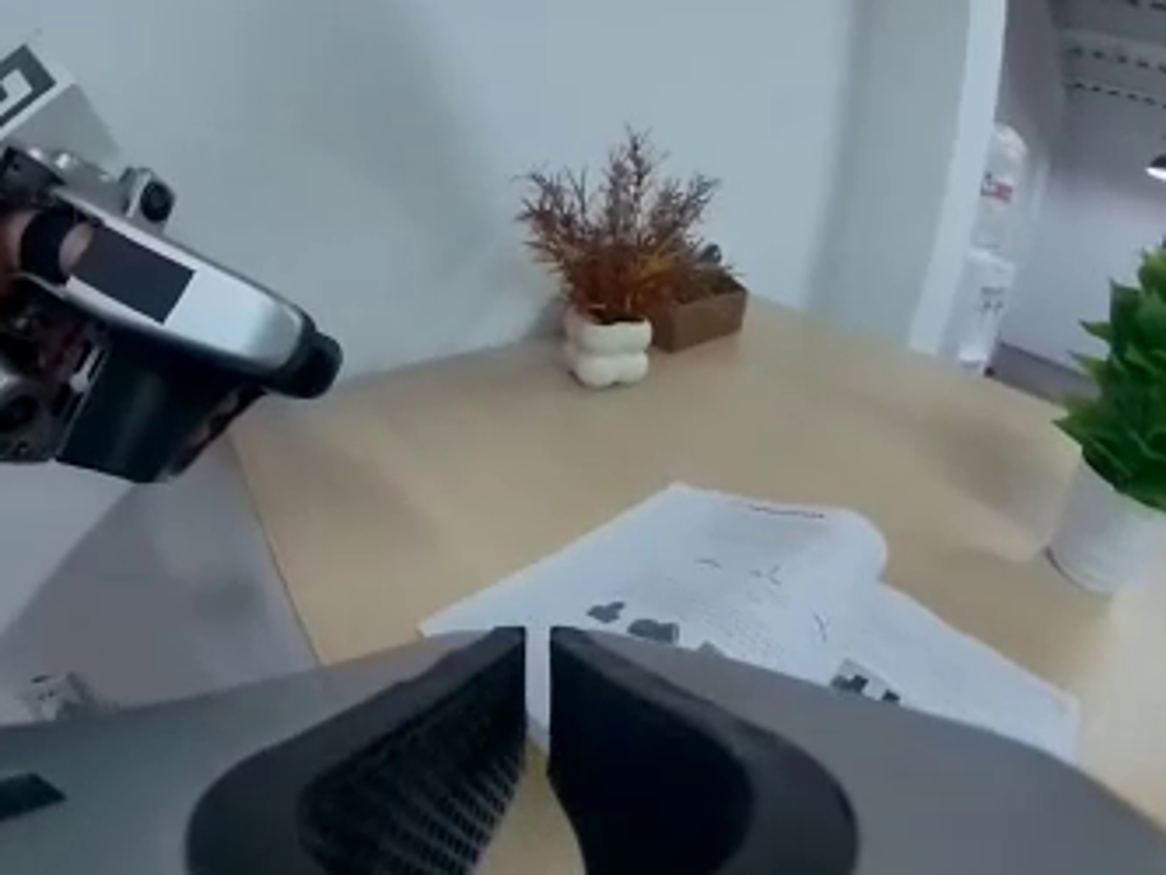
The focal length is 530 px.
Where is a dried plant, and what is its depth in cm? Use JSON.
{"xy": [621, 229], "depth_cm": 54.7}
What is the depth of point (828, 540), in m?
0.312
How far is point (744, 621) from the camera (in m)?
0.256
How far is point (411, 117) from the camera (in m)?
0.555
